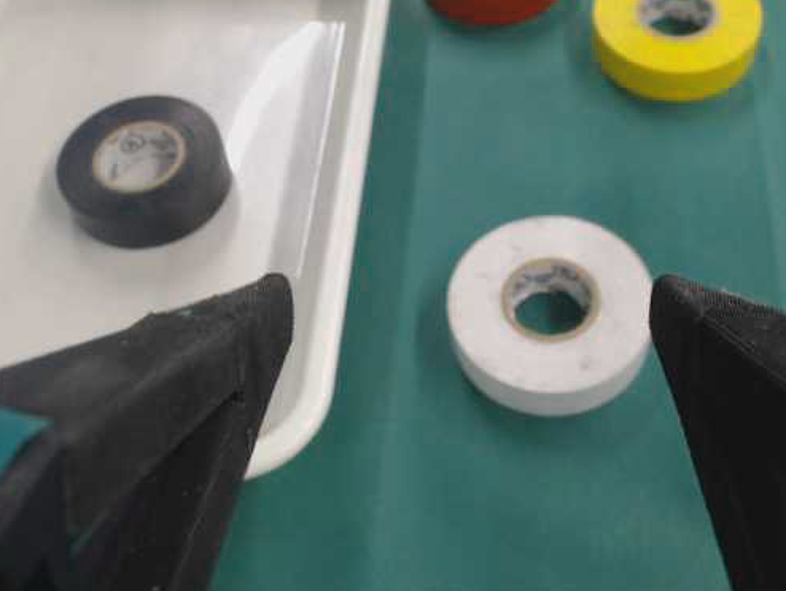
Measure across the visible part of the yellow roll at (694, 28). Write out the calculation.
Actual size ≈ 7.3 cm
Edge pixels: (594, 28), (761, 28)
Size in pixels = 761 - 594 = 167 px
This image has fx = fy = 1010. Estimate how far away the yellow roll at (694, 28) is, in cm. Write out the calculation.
Depth = focal length · actual size / size in pixels = 1010 · 7.3 / 167 = 44.1 cm
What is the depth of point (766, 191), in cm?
41.7
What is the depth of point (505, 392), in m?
0.358
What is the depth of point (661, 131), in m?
0.438
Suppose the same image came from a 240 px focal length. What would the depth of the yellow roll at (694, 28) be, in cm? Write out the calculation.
Depth = focal length · actual size / size in pixels = 240 · 7.3 / 167 = 10.5 cm
